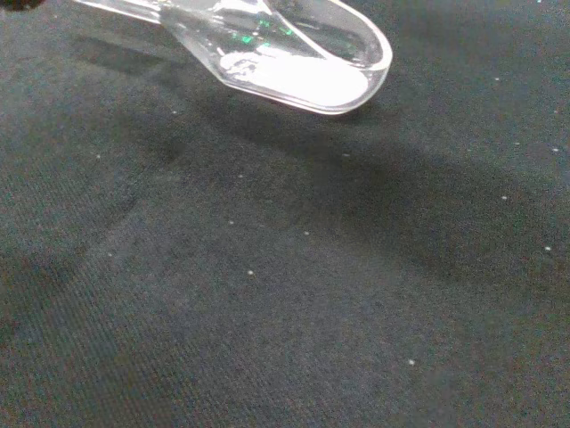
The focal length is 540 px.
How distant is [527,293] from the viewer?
4.73 inches

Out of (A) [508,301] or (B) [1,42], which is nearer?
(A) [508,301]

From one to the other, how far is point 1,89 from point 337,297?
0.385 ft

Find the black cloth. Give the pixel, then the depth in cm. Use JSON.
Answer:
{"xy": [268, 295], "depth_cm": 11.4}

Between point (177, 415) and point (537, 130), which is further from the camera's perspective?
point (537, 130)

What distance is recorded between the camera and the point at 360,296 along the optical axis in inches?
4.55

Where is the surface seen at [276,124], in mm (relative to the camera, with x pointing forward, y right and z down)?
(160, -3, -27)

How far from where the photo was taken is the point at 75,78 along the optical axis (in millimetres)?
168

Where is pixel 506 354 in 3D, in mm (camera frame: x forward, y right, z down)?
(108, 43, 28)

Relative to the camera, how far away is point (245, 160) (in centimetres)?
14.6

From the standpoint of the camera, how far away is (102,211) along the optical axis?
0.128m

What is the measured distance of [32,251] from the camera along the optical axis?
0.383 feet

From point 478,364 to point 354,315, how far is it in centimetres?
2.5

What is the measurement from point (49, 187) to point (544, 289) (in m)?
0.117

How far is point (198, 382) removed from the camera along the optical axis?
98mm

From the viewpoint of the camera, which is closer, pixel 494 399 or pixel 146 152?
pixel 494 399

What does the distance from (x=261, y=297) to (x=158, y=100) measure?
0.260 ft

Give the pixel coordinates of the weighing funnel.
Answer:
(294, 53)

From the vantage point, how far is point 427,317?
113mm
